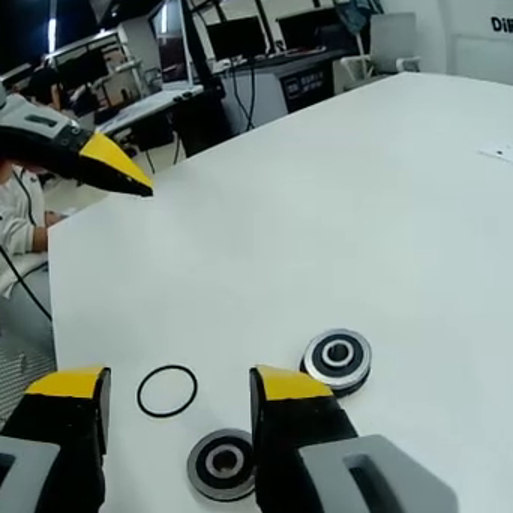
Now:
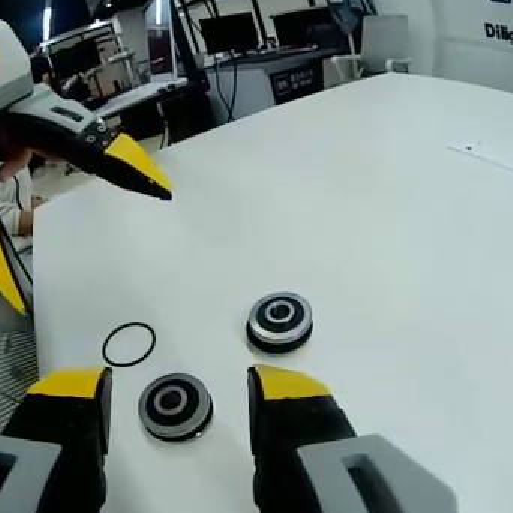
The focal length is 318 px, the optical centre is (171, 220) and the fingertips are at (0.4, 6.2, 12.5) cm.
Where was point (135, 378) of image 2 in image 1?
[180, 432]
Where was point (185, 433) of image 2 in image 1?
[241, 495]
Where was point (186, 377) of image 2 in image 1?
[239, 433]
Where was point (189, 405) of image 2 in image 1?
[245, 467]
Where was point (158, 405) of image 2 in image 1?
[210, 466]
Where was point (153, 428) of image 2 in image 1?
[205, 489]
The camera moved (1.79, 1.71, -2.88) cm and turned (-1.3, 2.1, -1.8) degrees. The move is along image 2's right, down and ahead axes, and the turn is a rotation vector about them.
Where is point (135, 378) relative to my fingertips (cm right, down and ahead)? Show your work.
Match in image 1: (180, 432)
Lens distortion: too large to triangulate
Depth ≈ 19.7 cm
Right of the camera ≈ -2.4 cm
Down from the camera ≈ 10.8 cm
Offset = (right, down, depth) − fingertips = (-2.4, 10.8, 19.7) − (0.4, 6.2, 12.5) = (-2.8, 4.6, 7.2) cm
Between the fingers? no
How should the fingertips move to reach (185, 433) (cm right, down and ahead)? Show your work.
Match in image 1: (241, 495)
Lens distortion: too large to triangulate
Depth ≈ 13.9 cm
Right of the camera ≈ 0.7 cm
Down from the camera ≈ 11.1 cm
Offset = (right, down, depth) − fingertips = (0.7, 11.1, 13.9) − (0.4, 6.2, 12.5) = (0.3, 4.9, 1.4) cm
Between the fingers? no
